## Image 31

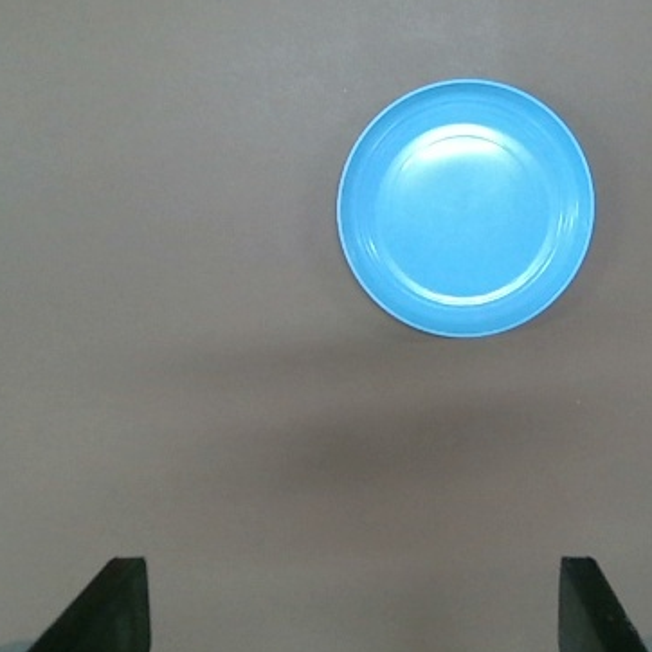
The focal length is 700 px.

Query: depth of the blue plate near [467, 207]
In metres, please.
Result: 0.554 metres
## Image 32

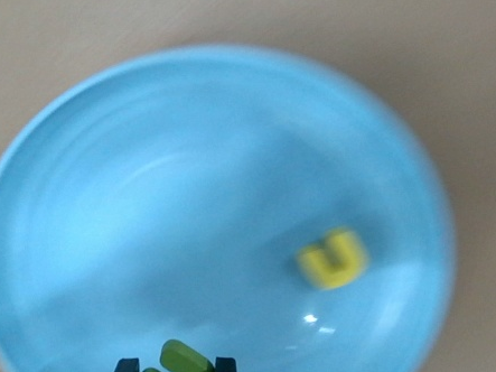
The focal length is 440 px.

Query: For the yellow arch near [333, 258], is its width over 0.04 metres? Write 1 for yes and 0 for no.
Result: 0
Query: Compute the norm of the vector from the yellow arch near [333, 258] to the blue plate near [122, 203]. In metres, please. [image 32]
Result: 0.097 metres
